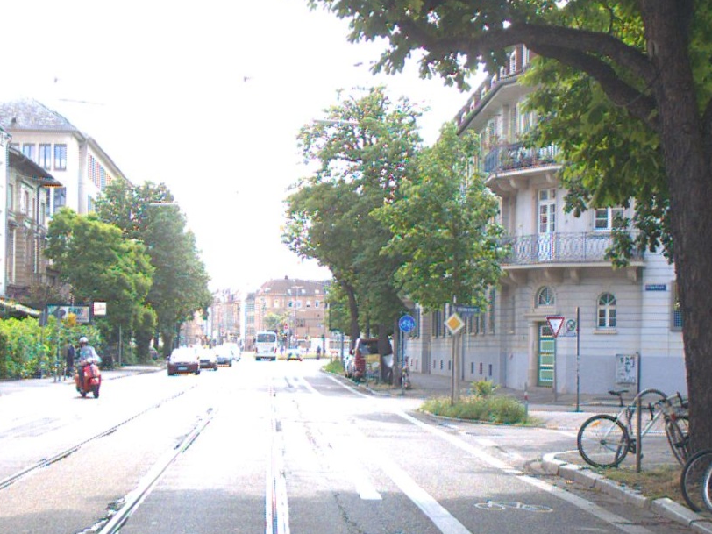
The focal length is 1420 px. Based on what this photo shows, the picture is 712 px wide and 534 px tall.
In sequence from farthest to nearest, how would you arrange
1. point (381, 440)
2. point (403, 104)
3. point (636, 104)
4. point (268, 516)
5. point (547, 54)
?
point (403, 104) > point (381, 440) > point (547, 54) > point (636, 104) > point (268, 516)

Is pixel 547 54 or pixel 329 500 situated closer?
pixel 329 500

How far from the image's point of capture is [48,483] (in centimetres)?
1562

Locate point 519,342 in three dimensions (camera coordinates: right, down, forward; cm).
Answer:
(613, 271, 5333)

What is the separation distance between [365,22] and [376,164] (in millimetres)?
37326

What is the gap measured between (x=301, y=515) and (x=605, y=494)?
14.2 feet

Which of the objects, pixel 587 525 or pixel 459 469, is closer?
pixel 587 525

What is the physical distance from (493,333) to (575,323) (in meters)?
9.55

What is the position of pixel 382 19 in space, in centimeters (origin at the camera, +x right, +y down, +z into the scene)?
(36, -317, 1933)

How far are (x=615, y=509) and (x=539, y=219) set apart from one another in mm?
38951

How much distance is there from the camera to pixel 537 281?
2069 inches

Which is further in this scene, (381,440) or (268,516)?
(381,440)

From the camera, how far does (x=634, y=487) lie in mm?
15971

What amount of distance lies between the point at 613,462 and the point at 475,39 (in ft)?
18.4

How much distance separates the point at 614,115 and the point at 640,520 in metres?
6.74

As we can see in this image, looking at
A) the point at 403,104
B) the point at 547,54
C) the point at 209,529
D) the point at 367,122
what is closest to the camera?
the point at 209,529

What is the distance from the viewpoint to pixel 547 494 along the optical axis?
52.1 ft

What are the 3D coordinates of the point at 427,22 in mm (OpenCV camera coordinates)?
(1014, -3345, 20618)

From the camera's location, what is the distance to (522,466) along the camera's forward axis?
20.2m

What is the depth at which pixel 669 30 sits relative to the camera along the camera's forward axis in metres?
15.7

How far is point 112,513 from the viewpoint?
1297 cm

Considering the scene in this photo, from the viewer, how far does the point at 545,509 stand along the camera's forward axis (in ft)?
46.9

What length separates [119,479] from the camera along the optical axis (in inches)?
640
